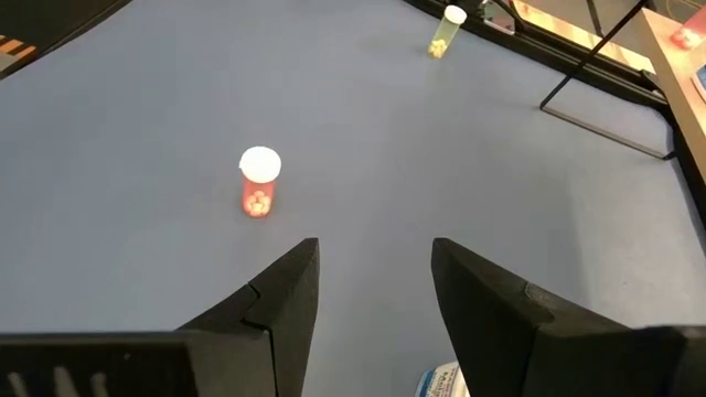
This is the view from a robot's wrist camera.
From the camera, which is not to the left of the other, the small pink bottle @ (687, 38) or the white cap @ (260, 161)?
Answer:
the small pink bottle
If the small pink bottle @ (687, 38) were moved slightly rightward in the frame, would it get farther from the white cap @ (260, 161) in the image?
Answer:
yes
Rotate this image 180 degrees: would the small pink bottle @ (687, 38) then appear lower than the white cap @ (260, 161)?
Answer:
yes
